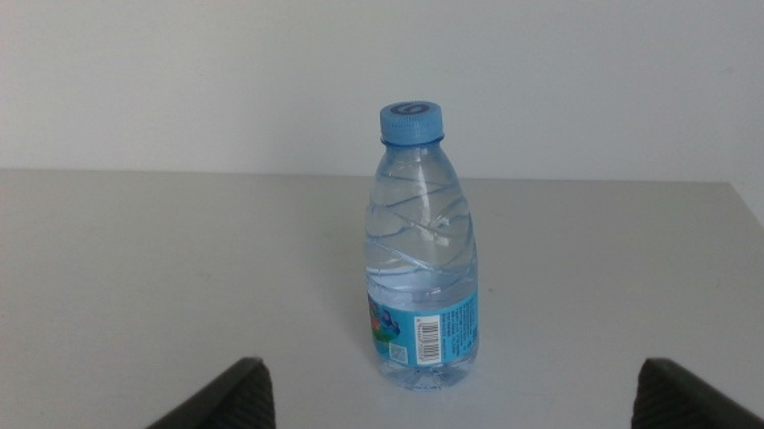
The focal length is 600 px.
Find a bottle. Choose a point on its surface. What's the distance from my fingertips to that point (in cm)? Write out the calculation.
Where the fingertips would meet: at (452, 403), depth ≈ 11.9 cm
Bottle: at (421, 252), depth ≈ 31.8 cm
Forward = object depth - fingertip depth = 31.8 - 11.9 = 19.9 cm
Right of the fingertips ≈ -0.4 cm
Down from the fingertips ≈ -2.6 cm
Distance = √(forward² + right² + down²) = √(19.9² + (-0.4)² + (-2.6)²) = 20.1 cm
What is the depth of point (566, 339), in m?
0.398
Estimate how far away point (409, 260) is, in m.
0.319
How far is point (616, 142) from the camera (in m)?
0.610
